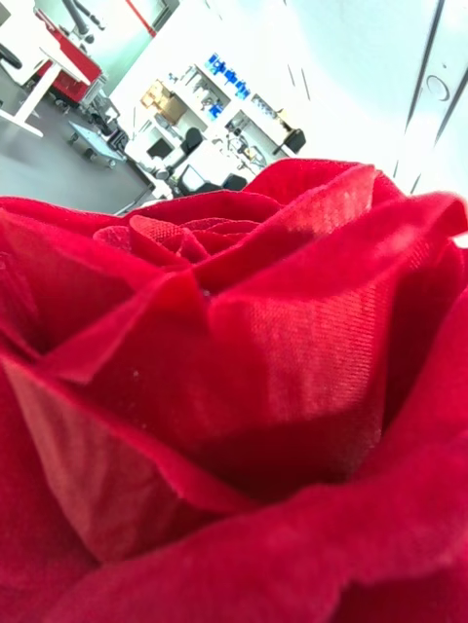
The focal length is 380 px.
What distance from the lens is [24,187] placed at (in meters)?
2.898

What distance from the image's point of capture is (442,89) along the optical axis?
2999mm

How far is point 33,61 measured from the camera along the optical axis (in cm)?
368.0

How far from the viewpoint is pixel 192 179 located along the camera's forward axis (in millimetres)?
2006

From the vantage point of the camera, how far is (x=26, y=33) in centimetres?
339.7

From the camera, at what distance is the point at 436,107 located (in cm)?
320.2

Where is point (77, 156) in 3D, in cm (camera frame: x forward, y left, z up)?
(429.2, 174.5, 176.5)

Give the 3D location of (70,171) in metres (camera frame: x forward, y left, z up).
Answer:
(3.832, 1.626, 1.417)

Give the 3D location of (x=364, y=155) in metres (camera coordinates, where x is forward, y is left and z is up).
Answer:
(4.663, -1.621, 1.927)

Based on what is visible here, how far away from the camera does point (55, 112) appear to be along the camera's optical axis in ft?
15.544

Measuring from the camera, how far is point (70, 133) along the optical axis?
15.075 ft

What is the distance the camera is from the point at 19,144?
3367 mm
